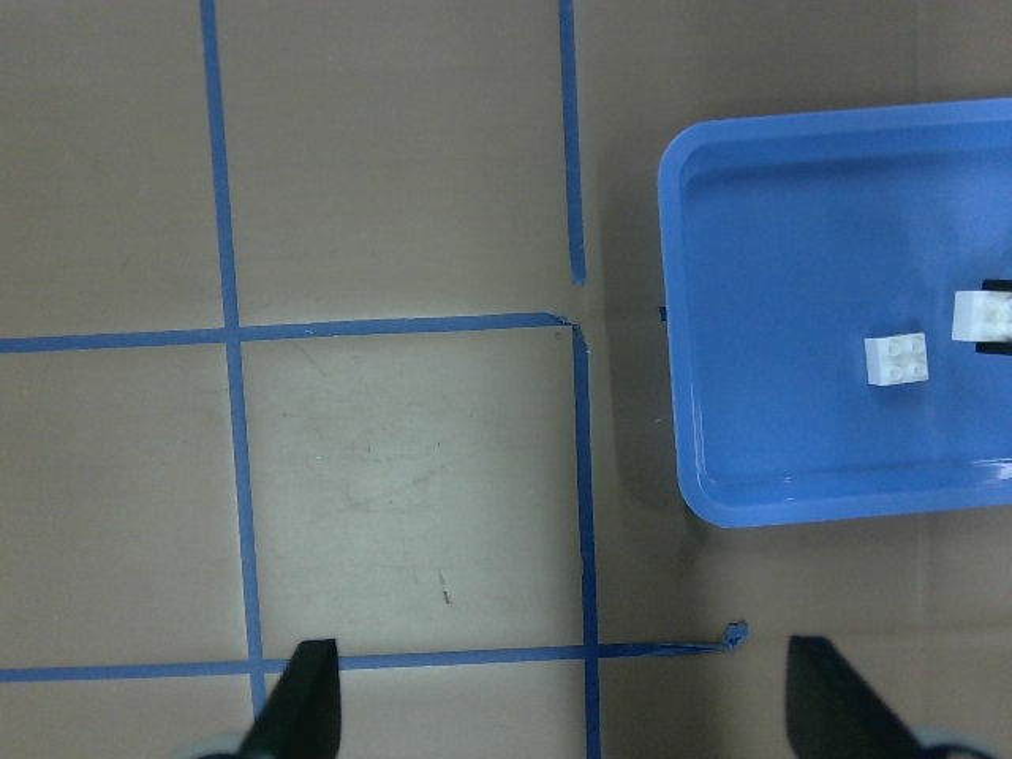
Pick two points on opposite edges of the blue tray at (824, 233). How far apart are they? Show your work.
Real size ≈ 26.2 cm
Opposite edges: (832, 113), (861, 516)
Size in the image = √((861 - 832)² + (516 - 113)²) = 404 px
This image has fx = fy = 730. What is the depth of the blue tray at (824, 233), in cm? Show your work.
Distance = focal length × real size / size in the image = 730 × 26.2 / 404 = 47.3 cm
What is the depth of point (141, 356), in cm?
51.4
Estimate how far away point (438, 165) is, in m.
0.50
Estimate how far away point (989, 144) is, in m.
0.49
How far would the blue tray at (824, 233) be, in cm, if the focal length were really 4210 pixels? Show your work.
Distance = focal length × real size / size in the image = 4210 × 26.2 / 404 = 273.0 cm
